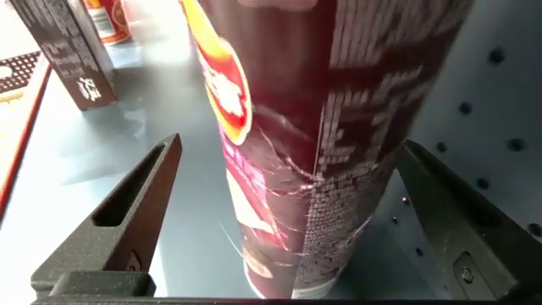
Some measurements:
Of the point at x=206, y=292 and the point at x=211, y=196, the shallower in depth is the point at x=206, y=292.
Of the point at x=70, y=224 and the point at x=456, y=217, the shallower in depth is the point at x=456, y=217.
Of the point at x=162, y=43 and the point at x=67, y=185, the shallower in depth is the point at x=67, y=185.
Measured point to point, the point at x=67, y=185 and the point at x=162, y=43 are 26.8 cm apart.
